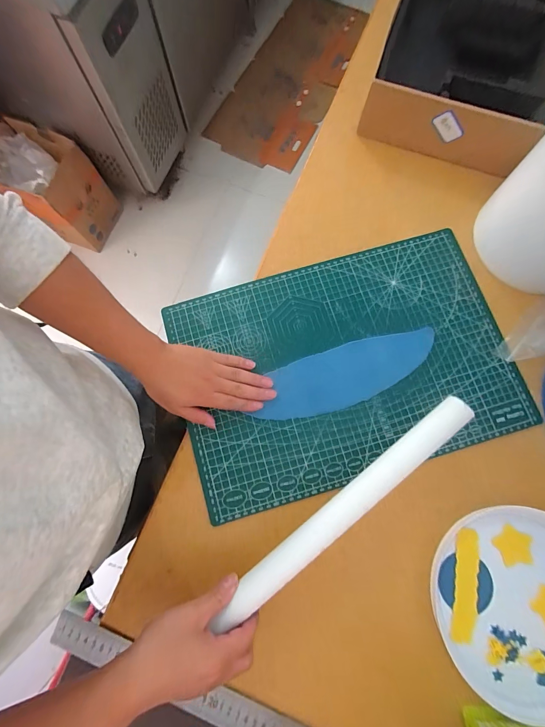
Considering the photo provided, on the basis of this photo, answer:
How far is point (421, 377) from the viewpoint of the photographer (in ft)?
1.461

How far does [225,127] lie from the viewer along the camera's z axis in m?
1.390

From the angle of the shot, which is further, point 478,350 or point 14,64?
point 14,64

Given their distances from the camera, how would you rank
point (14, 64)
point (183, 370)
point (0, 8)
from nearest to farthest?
1. point (183, 370)
2. point (0, 8)
3. point (14, 64)

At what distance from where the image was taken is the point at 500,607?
397mm

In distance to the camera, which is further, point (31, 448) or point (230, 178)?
point (230, 178)

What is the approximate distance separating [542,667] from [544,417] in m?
0.276

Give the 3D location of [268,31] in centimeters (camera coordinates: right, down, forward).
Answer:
(-2.4, -167.9, 154.5)

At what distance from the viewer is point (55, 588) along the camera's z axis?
272mm

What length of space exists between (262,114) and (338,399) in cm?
154.5

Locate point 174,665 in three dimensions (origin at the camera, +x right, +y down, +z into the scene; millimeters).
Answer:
(-85, 258, 288)

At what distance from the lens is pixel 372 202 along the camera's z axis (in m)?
0.477

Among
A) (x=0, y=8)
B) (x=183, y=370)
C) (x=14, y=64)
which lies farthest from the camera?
(x=14, y=64)

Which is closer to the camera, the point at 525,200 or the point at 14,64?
the point at 525,200

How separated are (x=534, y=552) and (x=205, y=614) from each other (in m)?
0.384

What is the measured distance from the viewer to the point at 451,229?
48.9 centimetres

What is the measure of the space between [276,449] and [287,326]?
6.55 inches

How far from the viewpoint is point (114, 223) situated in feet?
4.134

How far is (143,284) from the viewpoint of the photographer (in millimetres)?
1375

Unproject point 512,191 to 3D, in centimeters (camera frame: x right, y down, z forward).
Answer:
(31.4, -22.9, 42.7)

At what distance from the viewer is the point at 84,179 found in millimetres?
1111

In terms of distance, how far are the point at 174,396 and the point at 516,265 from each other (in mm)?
498

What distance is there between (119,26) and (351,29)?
4.249 ft
